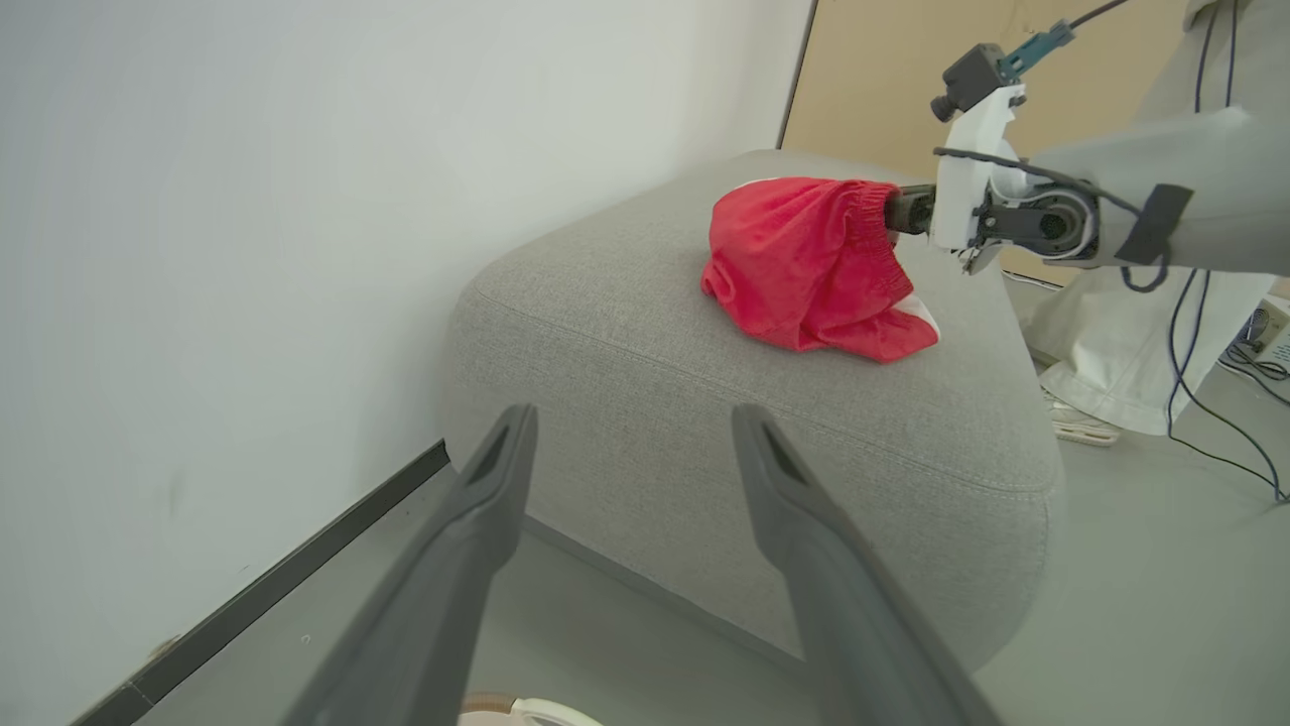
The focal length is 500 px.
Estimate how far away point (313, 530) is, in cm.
54.2
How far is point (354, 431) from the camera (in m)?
0.545
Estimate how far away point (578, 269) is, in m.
0.462
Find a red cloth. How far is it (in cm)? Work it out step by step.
Location: (808, 283)
Edges: (711, 249), (906, 276)
Apparent size = √((906 - 711)² + (276 - 249)²) = 197 px
Actual size ≈ 14.6 cm
Depth = focal length · actual size / apparent size = 500 · 14.6 / 197 = 37.1 cm
